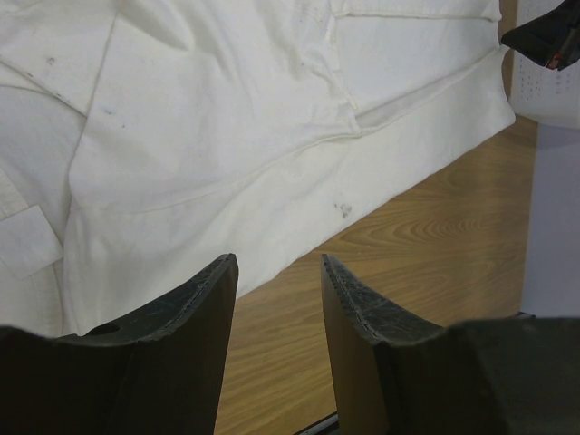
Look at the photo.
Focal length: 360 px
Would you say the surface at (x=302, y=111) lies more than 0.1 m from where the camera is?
yes
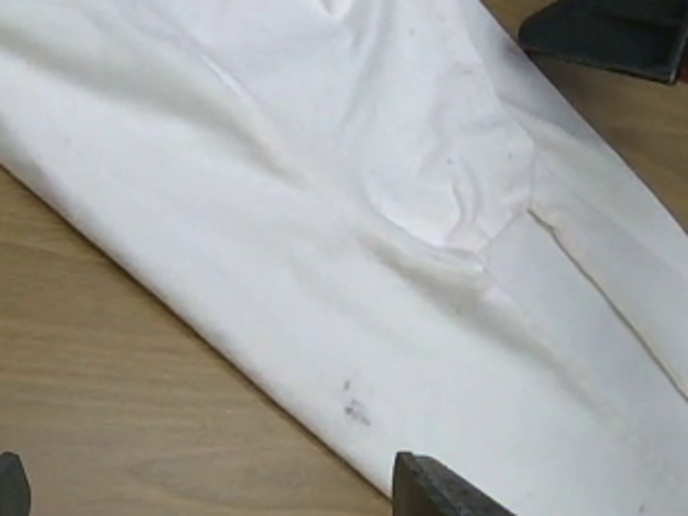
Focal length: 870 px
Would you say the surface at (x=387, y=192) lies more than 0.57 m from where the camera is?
no
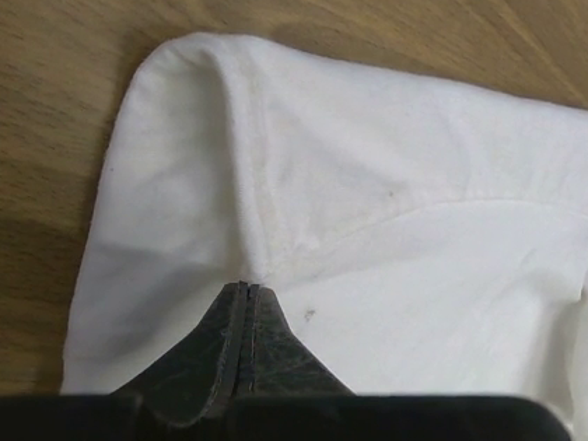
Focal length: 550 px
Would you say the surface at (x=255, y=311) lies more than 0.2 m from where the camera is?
no
